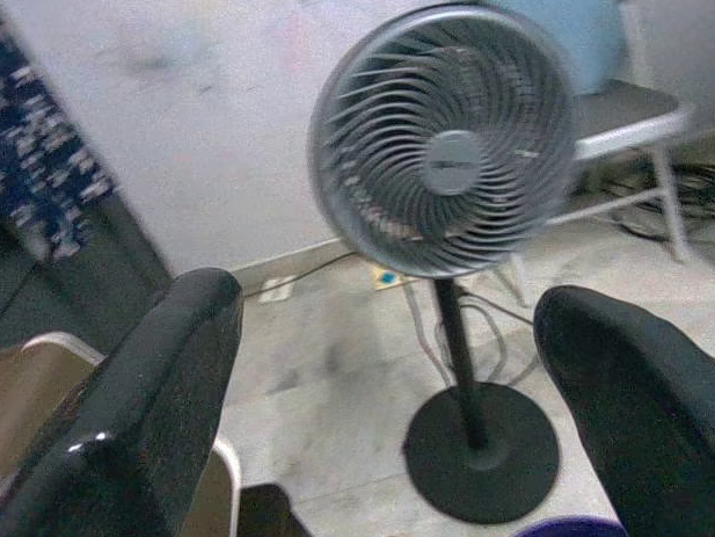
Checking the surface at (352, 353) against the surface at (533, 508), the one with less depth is the surface at (533, 508).
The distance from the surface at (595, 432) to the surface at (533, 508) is 85.6 cm.
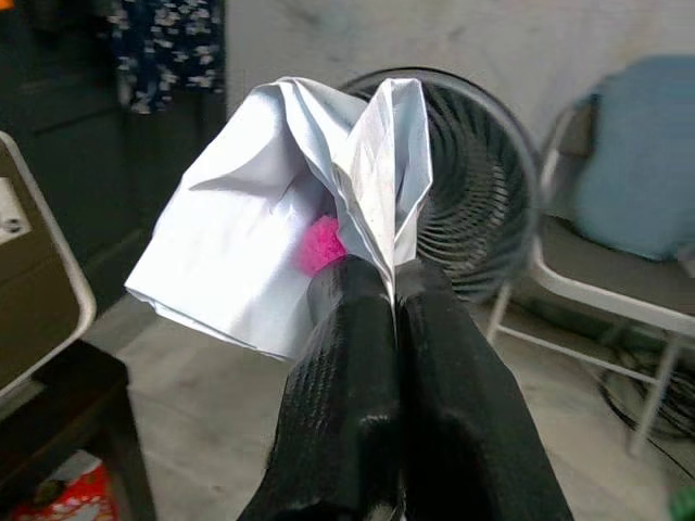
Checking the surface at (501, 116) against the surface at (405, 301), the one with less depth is the surface at (405, 301).
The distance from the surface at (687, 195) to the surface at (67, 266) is 112.7 cm.
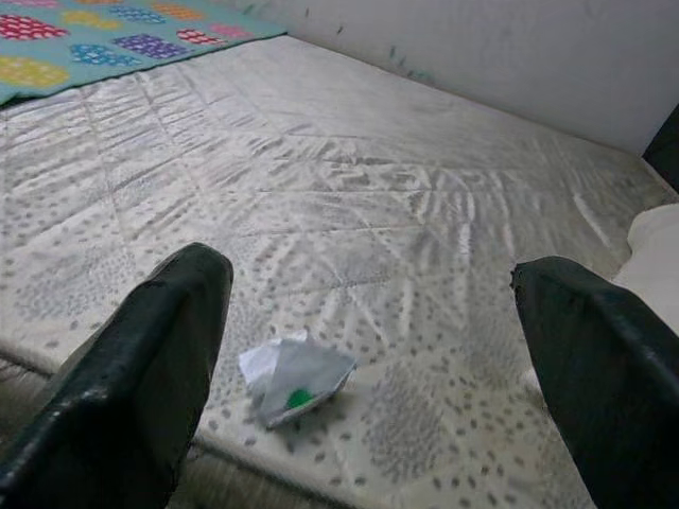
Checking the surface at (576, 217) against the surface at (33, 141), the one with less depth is the surface at (33, 141).
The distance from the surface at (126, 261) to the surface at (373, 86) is 94.3 cm.
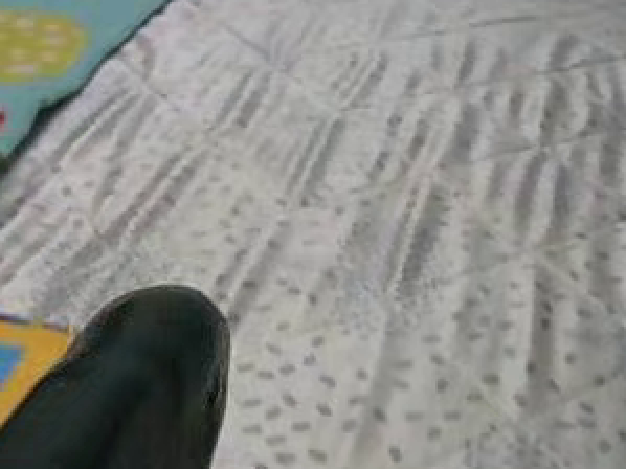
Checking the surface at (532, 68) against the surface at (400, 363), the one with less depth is the surface at (400, 363).
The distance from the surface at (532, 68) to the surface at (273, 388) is 41.9 cm.
